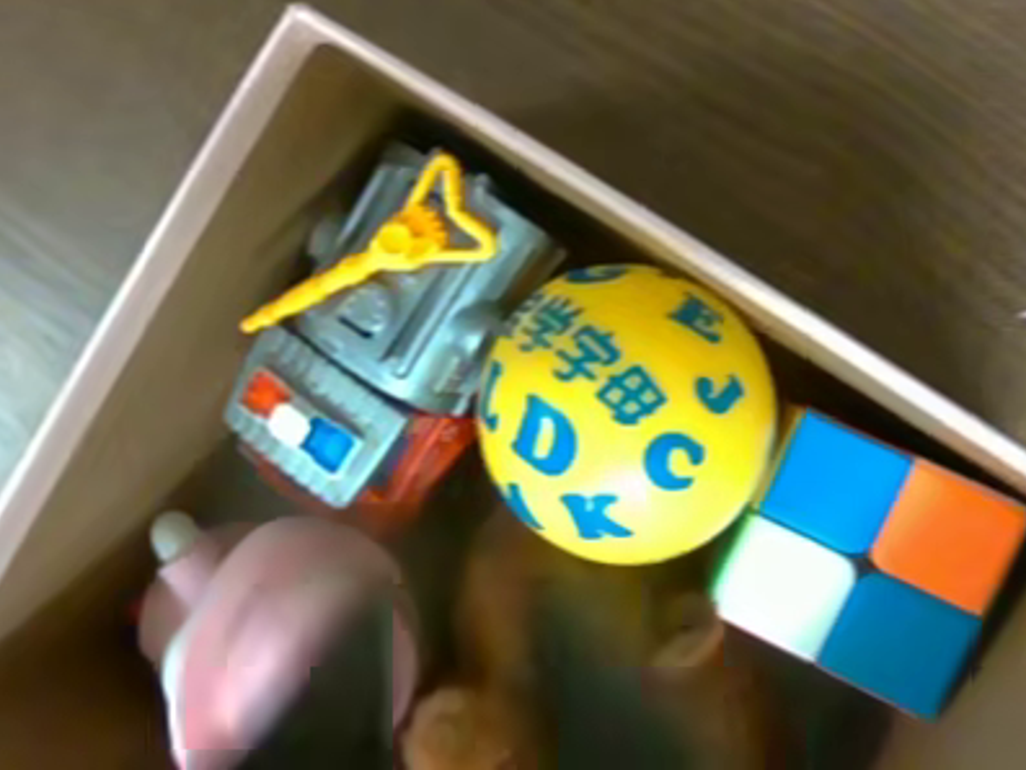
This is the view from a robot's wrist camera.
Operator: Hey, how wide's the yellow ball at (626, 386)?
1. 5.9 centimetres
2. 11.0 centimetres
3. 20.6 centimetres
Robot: 1
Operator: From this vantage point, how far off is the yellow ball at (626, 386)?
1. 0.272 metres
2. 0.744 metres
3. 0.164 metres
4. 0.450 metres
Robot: 3
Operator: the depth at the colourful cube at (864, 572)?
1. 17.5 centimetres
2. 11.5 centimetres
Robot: 1
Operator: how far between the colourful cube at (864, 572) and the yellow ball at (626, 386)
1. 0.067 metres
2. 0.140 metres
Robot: 1
